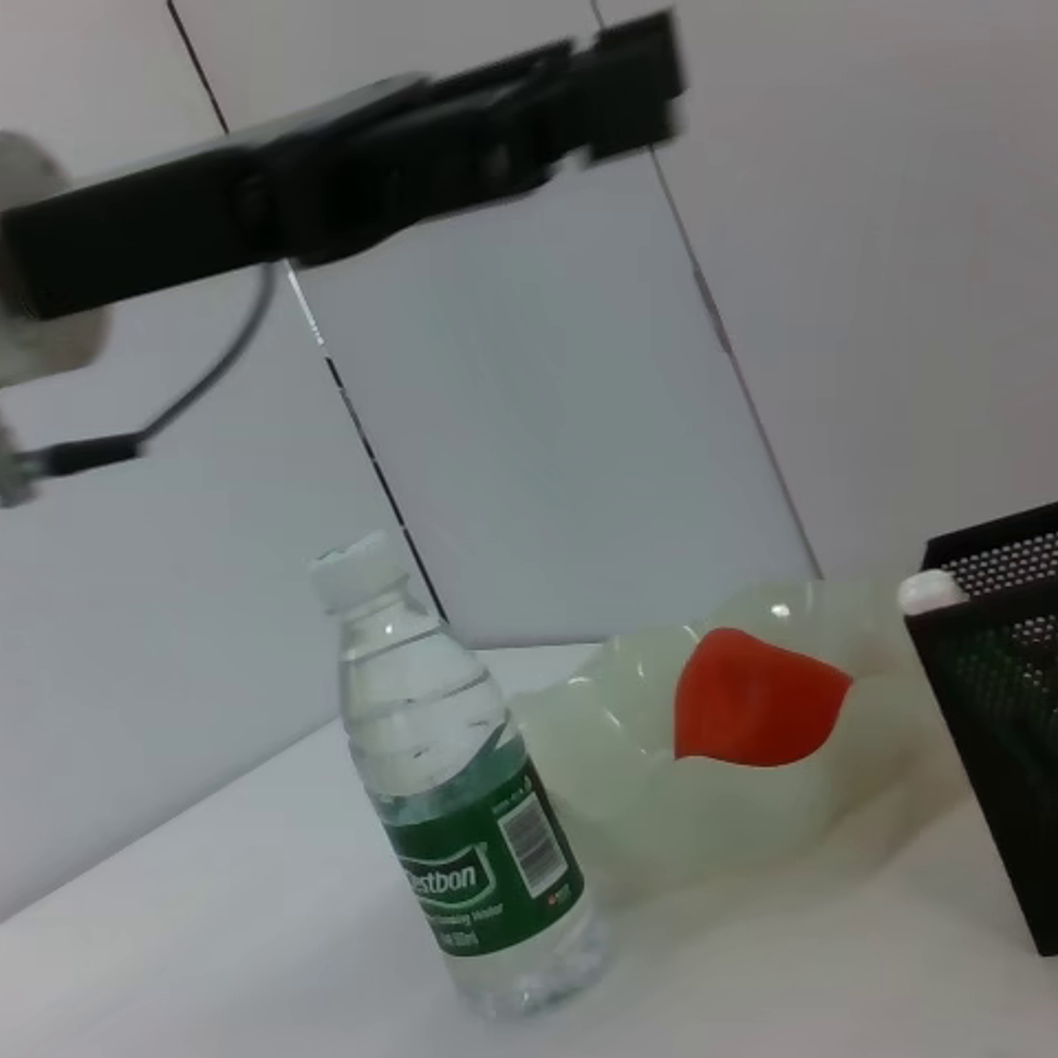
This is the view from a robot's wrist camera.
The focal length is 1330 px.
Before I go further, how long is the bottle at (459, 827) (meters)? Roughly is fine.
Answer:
0.17
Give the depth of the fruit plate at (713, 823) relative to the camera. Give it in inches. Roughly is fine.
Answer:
19
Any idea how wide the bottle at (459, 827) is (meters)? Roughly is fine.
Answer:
0.06
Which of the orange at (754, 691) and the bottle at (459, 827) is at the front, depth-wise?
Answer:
bottle
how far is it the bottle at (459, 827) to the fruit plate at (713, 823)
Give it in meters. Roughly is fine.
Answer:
0.10
